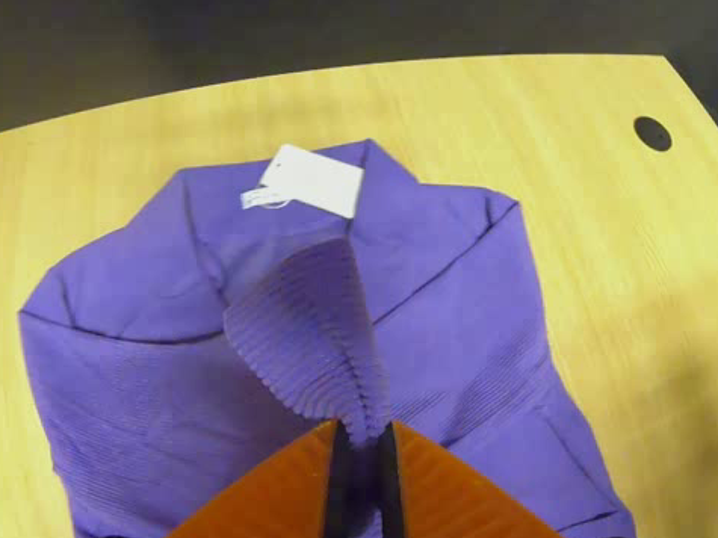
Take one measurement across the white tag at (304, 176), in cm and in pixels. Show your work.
Real span ≈ 7.8 cm
Edge pixels: (269, 165), (357, 194)
Apparent span = sqrt((357 - 269)^2 + (194 - 165)^2) = 93 px
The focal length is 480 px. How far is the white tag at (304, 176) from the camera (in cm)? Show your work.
Depth = focal length * real span / apparent span = 480 * 7.8 / 93 = 40.3 cm
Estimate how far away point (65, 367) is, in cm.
28.5
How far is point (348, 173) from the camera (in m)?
0.390
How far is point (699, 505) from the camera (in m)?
0.283
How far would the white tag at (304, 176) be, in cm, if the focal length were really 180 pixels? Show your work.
Depth = focal length * real span / apparent span = 180 * 7.8 / 93 = 15.1 cm
